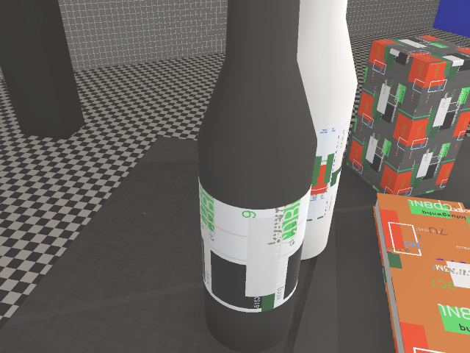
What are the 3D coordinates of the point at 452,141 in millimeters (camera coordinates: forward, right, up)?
(360, 199, 32)

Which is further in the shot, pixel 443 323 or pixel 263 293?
pixel 443 323

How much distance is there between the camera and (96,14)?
2.694 meters

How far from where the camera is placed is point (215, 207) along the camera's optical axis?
0.635 feet

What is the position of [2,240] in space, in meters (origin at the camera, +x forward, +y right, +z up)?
(1.347, -0.798, -0.221)

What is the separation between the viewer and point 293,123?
0.172m

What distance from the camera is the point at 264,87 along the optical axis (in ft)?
0.537

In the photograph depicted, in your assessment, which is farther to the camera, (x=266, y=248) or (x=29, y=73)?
(x=29, y=73)

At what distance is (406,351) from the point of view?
229 mm

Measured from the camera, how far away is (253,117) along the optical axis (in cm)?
16.7

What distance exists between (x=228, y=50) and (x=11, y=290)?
126.5 cm

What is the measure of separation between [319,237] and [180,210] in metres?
0.133

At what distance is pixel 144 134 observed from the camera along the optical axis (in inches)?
79.10

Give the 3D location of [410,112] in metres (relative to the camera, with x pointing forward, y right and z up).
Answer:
(0.329, 0.148, 0.054)

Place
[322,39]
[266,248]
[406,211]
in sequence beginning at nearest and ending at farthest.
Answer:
[266,248] < [322,39] < [406,211]

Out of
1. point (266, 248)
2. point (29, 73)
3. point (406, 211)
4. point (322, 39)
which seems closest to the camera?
point (266, 248)

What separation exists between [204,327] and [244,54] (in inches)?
7.24

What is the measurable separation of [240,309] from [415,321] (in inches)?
4.44

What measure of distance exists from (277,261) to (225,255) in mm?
27

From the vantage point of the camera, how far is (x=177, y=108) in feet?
7.514

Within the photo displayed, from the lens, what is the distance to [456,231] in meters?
0.318

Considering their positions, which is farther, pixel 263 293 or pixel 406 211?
pixel 406 211

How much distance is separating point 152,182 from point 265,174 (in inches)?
9.92
